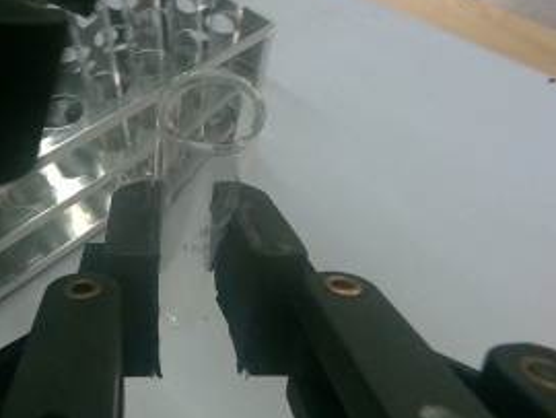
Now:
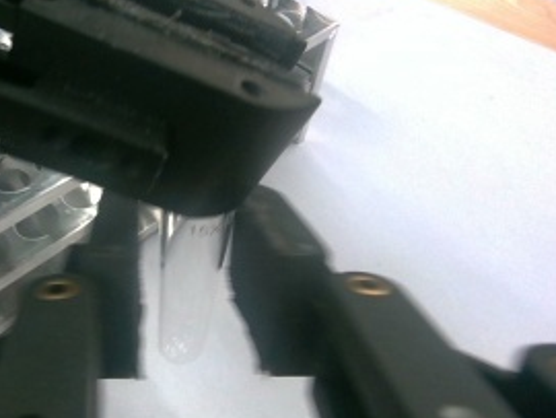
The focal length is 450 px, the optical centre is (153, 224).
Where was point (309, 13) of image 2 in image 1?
[246, 13]
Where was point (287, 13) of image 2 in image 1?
[224, 13]
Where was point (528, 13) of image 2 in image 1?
[467, 14]
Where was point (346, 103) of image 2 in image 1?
[292, 100]
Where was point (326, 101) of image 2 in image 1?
[271, 98]
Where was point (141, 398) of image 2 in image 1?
hidden
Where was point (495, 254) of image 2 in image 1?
[427, 242]
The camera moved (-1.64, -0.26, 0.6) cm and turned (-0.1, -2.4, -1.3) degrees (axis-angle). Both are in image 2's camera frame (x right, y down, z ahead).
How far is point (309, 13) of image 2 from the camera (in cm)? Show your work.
In image 1: (246, 13)
Lens distortion: small
Corrected for the turn = (246, 13) rotated by (0.1, 2.4, 1.3) degrees = (271, 12)
Disparity in x = 271 - 309 = -38 px
Pixels from centre = 271 - 153 = 118 px
Depth = (focal length * move right - pixels from centre * move ahead) / disparity = (450 * (-1.64) - 118 * 0.6) / (-38) = (-738 - 70.8) / (-38) = -808.8 / (-38) = 21.3 cm
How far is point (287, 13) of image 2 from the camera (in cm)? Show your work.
In image 1: (224, 13)
Lens distortion: small
Corrected for the turn = (224, 13) rotated by (0.1, 2.4, 1.3) degrees = (248, 12)
Disparity in x = 248 - 287 = -39 px
Pixels from centre = 248 - 153 = 95 px
Depth = (focal length * move right - pixels from centre * move ahead) / disparity = (450 * (-1.64) - 95 * 0.6) / (-39) = (-738 - 57) / (-39) = -795 / (-39) = 20.4 cm
